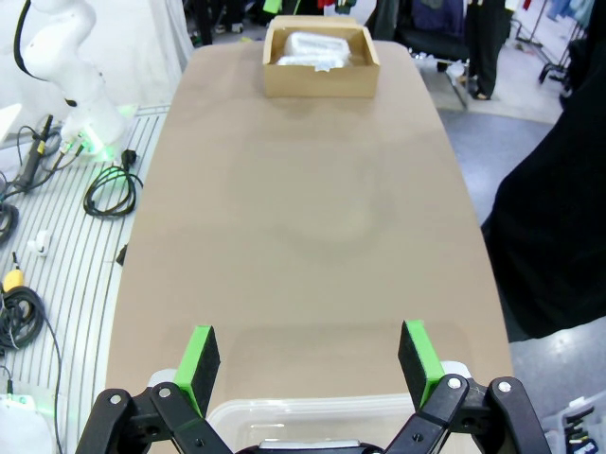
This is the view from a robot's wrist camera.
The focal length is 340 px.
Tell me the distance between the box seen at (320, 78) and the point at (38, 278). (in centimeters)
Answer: around 78.6 cm
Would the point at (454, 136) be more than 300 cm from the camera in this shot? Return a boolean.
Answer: false
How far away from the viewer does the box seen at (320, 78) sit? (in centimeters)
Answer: around 66.8 cm
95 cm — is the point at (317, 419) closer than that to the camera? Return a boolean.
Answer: true
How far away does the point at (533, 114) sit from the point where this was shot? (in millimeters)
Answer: around 2164 mm
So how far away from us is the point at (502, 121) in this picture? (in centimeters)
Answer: around 207.3 cm
